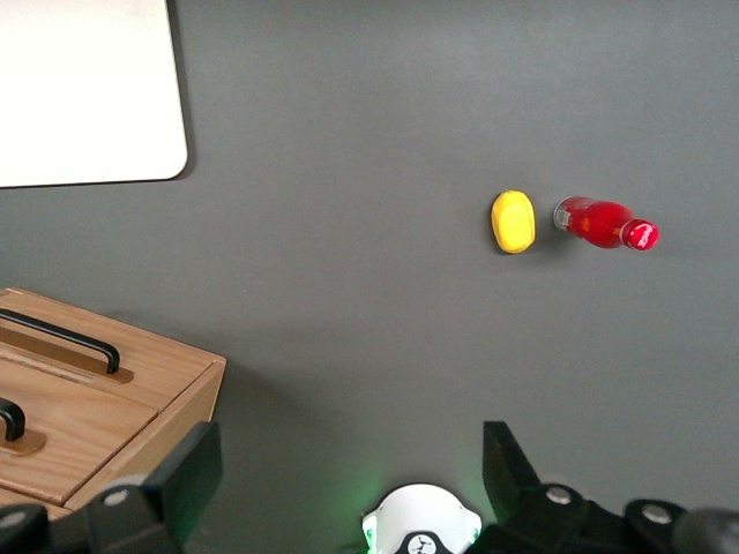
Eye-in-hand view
Between point (525, 396) and point (168, 65), the greater distance from the camera belongs to point (525, 396).
In this image, the depth of point (262, 405) is roughly 67.6 cm.
Point (303, 129) is at a depth of 57.6 cm.
